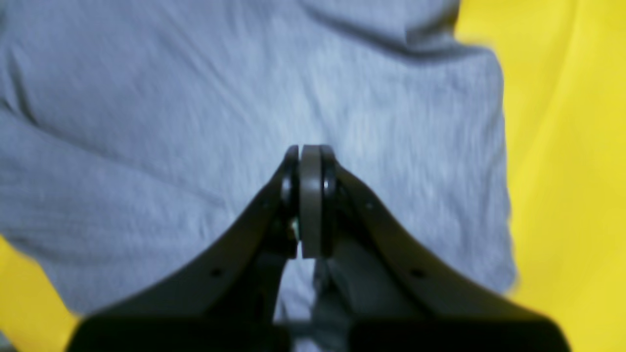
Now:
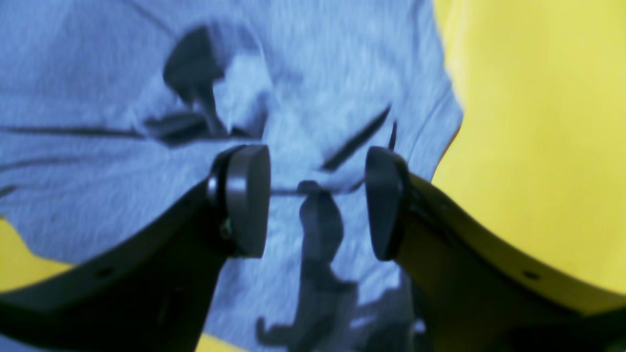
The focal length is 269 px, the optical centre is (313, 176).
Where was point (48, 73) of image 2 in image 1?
[107, 121]
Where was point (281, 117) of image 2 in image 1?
hidden
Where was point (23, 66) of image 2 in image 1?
[83, 107]
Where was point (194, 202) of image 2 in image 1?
on the gripper
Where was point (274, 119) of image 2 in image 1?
hidden
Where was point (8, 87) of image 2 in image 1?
[63, 125]
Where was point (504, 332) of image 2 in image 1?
on the gripper
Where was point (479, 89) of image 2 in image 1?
[537, 253]
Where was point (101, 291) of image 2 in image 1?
on the gripper
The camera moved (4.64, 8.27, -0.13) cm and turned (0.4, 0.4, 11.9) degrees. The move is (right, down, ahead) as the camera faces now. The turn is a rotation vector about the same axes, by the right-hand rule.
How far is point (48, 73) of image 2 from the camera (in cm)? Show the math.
Match in image 1: (107, 121)
Lens distortion: small
Corrected for the turn = (107, 121) rotated by (-0.4, -0.4, -11.9) degrees = (97, 167)
Parallax in y = 167 - 73 = 94 px
Pixels from centre = 167 - 176 = -9 px
Depth = (focal length · move down - pixels from centre · move ahead) / parallax = (269 · 8.27 - (-9) · (-0.13)) / 94 = (2224.63 - 1.17) / 94 = 2223.46 / 94 = 23.7 cm
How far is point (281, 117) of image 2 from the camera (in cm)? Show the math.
Match in image 1: hidden, so can't triangulate
Depth ≈ 19.7 cm
